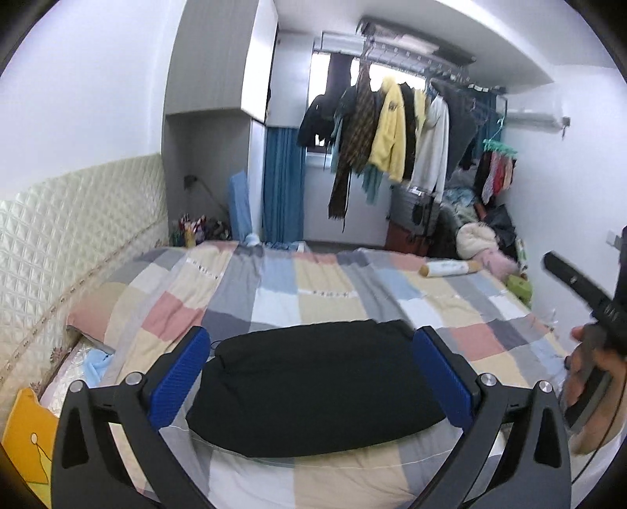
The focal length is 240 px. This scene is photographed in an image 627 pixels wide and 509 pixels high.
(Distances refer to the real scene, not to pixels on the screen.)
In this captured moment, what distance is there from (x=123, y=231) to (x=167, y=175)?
0.515 metres

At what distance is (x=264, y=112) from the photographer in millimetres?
1605

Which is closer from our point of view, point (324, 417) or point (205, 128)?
point (324, 417)

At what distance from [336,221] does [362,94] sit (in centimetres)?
149.5

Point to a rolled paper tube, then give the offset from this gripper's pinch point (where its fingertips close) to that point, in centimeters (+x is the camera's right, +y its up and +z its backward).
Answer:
[451,269], offset (70.2, -2.1, -92.6)

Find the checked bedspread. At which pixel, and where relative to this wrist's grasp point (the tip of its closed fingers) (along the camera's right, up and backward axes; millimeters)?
(306,290), offset (-16, -83, -755)

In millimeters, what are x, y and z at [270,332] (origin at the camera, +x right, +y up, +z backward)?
(-84, -158, -494)

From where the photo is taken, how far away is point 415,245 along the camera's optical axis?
2093 millimetres

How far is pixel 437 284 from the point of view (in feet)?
3.224

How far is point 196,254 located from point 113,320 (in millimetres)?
460

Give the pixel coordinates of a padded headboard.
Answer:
[78, 219]

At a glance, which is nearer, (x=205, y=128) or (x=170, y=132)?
(x=170, y=132)

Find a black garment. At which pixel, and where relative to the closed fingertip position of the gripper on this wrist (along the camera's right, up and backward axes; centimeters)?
[314, 388], offset (0.6, -16.7, -20.6)

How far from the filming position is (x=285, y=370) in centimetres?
36.1

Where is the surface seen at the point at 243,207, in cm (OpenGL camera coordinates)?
(-39.5, 29.9, -136.5)

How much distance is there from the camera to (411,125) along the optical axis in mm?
1236

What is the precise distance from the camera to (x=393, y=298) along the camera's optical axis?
85.0cm

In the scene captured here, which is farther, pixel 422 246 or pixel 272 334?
pixel 422 246

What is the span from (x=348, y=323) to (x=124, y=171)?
99.6 centimetres

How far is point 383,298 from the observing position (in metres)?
0.861

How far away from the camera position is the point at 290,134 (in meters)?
2.028
